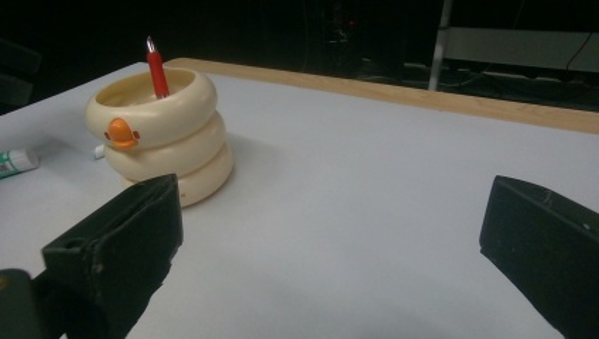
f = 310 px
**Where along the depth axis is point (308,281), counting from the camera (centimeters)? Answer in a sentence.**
Point (308,281) appears at a camera distance of 20.7 centimeters.

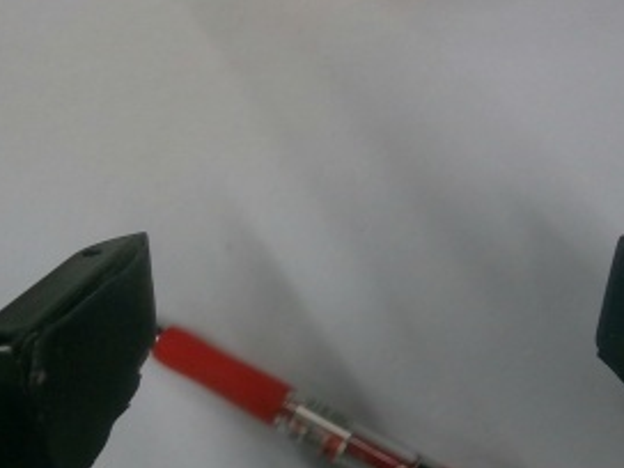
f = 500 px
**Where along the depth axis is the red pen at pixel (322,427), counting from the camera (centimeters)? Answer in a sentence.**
The red pen at pixel (322,427) appears at a camera distance of 14.0 centimeters.

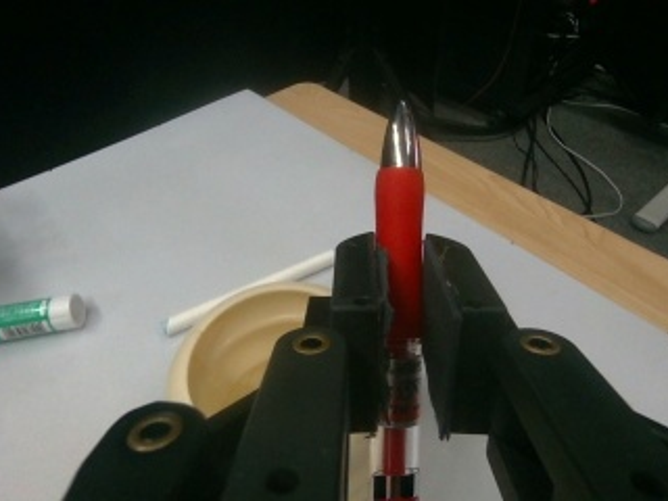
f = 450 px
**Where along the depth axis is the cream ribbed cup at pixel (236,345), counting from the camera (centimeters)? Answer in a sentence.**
The cream ribbed cup at pixel (236,345) appears at a camera distance of 24.4 centimeters.

